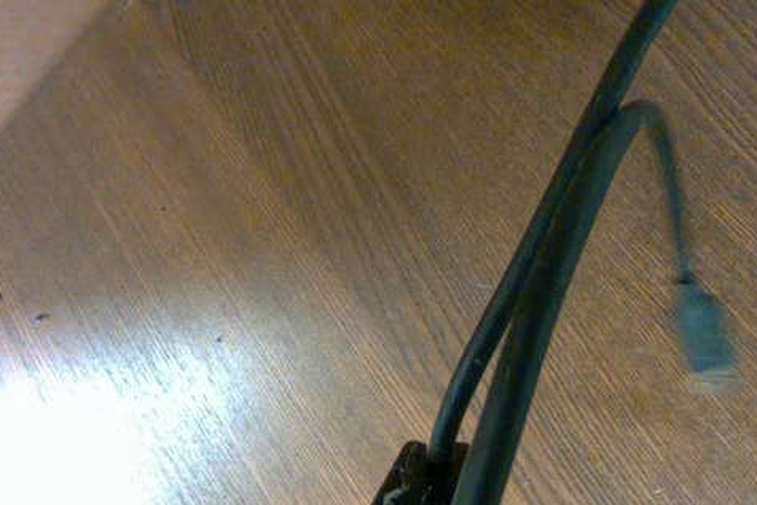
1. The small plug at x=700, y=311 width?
roughly 17 millimetres
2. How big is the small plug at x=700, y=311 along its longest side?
Around 47 millimetres, longest side.
